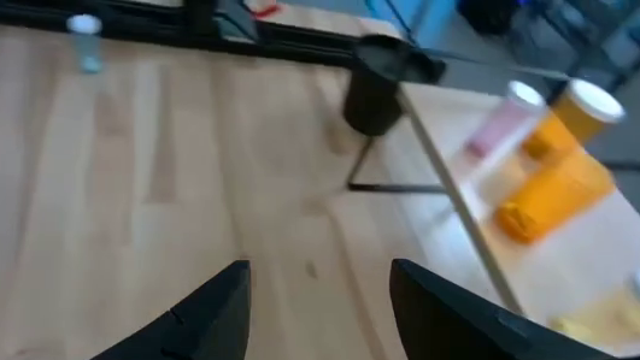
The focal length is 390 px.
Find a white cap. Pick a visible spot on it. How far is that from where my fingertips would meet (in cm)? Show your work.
Where the fingertips would meet: pixel (330, 280), depth ~ 10.9 cm
White cap: pixel (593, 100), depth ~ 31.5 cm
Ahead = object depth - fingertip depth = 31.5 - 10.9 = 20.6 cm
Right of the fingertips ~ 23.5 cm
Down from the fingertips ~ -11.1 cm
Distance = sqrt(ahead**2 + right**2 + down**2) = sqrt(20.6**2 + 23.5**2 + (-11.1)**2) = 33.2 cm
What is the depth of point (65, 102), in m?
0.444
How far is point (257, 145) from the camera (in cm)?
48.6
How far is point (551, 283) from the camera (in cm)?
27.1
